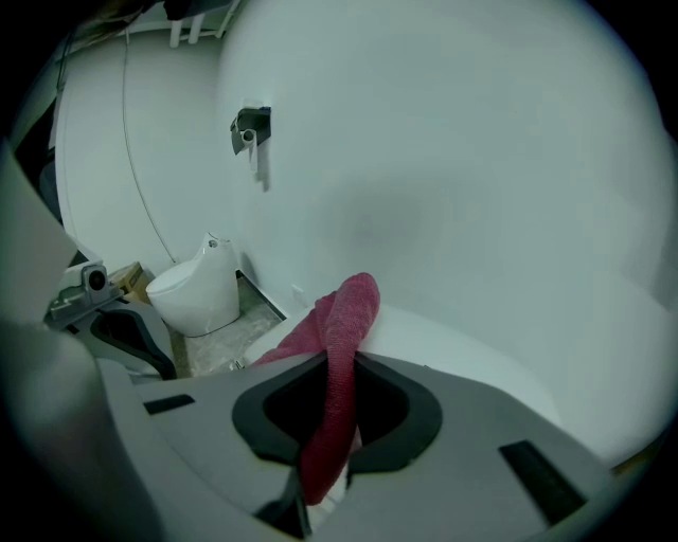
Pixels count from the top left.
pixel 320,227 vs pixel 378,375 nearer camera = pixel 378,375
pixel 446,313 vs the cloth near 341,348 nearer camera = cloth near 341,348
pixel 421,309 vs pixel 458,284 nearer camera = pixel 458,284
pixel 449,380 vs pixel 425,133 nearer camera = pixel 449,380
Distance (pixel 320,227, the cloth near 341,348) (meters) = 0.394
